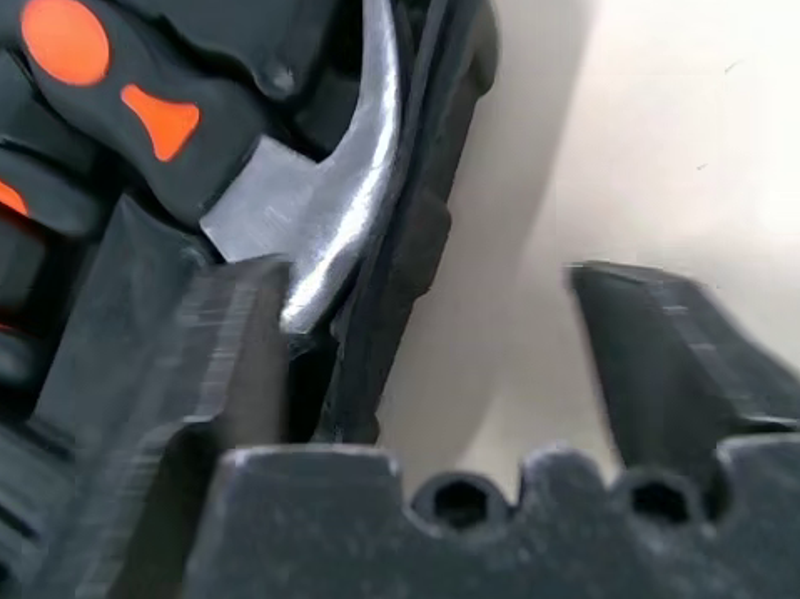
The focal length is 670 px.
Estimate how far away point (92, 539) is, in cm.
6.2
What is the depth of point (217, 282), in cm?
9.8
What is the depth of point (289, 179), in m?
0.127
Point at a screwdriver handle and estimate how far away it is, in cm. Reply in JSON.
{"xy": [186, 129], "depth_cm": 14.0}
